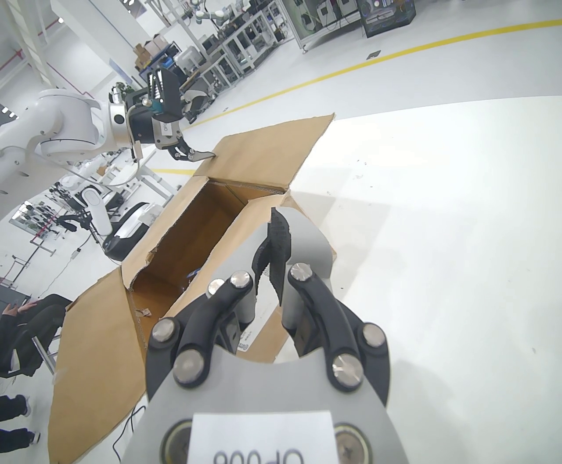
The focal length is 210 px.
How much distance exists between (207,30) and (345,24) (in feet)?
9.157

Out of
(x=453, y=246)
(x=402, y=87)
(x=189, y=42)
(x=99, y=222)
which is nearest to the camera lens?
(x=453, y=246)

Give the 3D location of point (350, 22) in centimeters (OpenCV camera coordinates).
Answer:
(96.6, -250.9, 245.2)

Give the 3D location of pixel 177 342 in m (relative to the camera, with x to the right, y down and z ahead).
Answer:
(-0.031, 0.038, 0.067)

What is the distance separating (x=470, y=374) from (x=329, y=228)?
0.251m

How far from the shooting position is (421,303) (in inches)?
9.34

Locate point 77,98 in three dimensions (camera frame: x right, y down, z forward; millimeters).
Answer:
(-300, -191, 300)

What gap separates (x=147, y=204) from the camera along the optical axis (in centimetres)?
201.6

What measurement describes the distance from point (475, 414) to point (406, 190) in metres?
0.280

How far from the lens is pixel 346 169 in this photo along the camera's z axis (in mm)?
425

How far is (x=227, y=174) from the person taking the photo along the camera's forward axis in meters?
0.348

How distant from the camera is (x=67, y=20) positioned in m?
3.157

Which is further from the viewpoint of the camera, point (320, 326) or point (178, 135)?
point (178, 135)

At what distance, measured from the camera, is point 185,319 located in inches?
2.93

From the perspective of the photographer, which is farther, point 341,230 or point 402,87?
point 402,87

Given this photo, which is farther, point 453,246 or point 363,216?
point 363,216

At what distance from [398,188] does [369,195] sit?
0.047 meters

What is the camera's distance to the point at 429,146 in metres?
0.344

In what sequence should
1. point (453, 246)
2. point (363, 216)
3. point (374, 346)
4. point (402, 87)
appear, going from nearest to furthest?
point (374, 346), point (453, 246), point (363, 216), point (402, 87)

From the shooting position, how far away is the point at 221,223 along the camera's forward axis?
0.481m

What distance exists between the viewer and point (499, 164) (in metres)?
0.265

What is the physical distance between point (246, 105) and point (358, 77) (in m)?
1.833

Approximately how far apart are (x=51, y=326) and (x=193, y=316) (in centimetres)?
211.8
